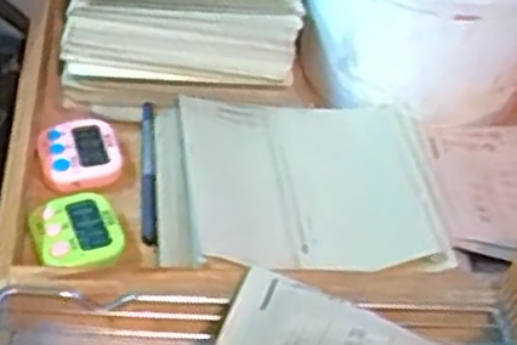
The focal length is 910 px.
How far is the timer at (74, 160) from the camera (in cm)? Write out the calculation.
Opposite edges: (37, 154), (122, 154)
True span ≈ 6.3 cm
Apparent span = 122 − 37 = 85 px
Depth = focal length × true span / apparent span = 910 × 6.3 / 85 = 67.4 cm
